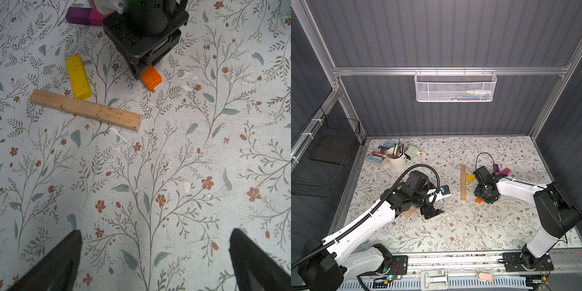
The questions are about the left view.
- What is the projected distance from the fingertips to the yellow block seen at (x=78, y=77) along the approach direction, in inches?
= 10.4
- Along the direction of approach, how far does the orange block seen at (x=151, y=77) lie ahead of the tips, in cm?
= 23.9
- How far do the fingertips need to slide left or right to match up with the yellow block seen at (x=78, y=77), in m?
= 0.142 left
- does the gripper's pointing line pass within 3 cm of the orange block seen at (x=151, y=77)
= nope
